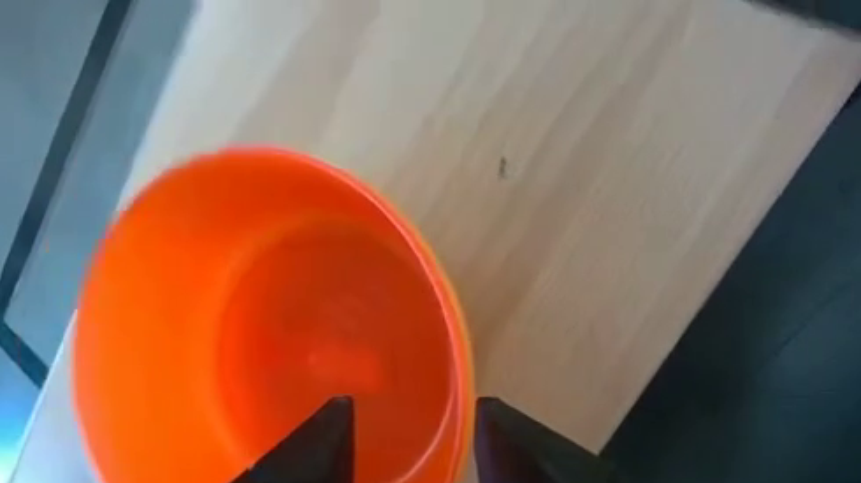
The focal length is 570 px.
Query: How far in front of the end effector tip, along its axis, is the orange bowl @ <264, 343> (centimetres)? Leave out the unit.
Result: 6.1
Query: Give the horizontal offset in the image from the fingertips to the orange bowl @ <264, 343>. (in centimetres)
Result: left 4.0
